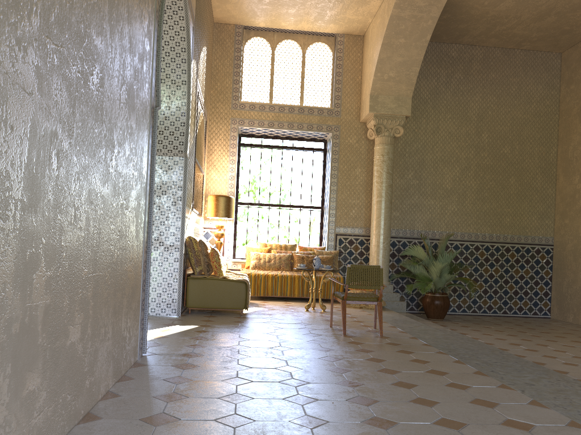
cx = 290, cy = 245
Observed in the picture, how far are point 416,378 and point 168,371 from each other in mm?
2802

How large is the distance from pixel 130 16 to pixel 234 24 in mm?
10855

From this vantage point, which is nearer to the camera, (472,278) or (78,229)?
(78,229)

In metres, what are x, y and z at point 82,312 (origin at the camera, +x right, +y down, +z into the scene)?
(-1.58, 0.51, 3.82)

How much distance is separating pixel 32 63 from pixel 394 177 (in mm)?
13366

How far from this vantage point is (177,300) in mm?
9702

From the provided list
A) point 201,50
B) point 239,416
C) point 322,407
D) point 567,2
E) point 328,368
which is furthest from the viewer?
point 567,2

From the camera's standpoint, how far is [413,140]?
15317 mm

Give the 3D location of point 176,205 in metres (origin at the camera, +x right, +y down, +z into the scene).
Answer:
(-2.20, -0.78, 9.73)

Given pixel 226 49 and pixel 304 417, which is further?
pixel 226 49

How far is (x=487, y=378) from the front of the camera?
5.93 m

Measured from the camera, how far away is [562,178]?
1543 centimetres

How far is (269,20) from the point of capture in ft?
47.4

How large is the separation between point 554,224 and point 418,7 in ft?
26.6

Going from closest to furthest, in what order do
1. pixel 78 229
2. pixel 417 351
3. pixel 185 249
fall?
pixel 78 229, pixel 417 351, pixel 185 249

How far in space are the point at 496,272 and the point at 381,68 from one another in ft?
23.5

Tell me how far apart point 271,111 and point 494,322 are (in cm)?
885

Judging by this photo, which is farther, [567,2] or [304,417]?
[567,2]

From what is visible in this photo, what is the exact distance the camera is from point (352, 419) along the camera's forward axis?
4220 millimetres

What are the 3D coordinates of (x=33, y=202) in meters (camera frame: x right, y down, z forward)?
(-1.45, -0.24, 2.84)

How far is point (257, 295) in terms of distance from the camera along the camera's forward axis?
533 inches

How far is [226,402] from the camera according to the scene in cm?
452

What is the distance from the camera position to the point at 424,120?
1535 cm
